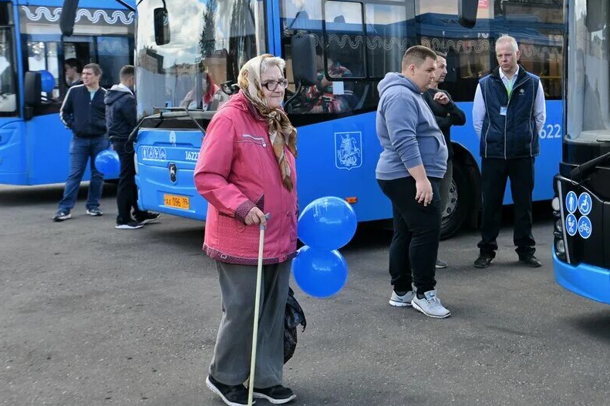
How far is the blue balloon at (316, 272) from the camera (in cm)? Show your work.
Opposite edges: (292, 272), (348, 272)
Actual span ≈ 28.9 cm
Span in the image = 348 − 292 = 56 px
Focal length ≈ 850 px
Distance from the camera = focal length × actual span ÷ span in the image = 850 × 28.9 ÷ 56 = 438.7 cm
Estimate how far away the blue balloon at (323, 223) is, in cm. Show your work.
Opposite edges: (297, 224), (357, 224)
Actual span ≈ 30.6 cm
Span in the image = 357 − 297 = 60 px
Distance from the camera = focal length × actual span ÷ span in the image = 850 × 30.6 ÷ 60 = 433.5 cm
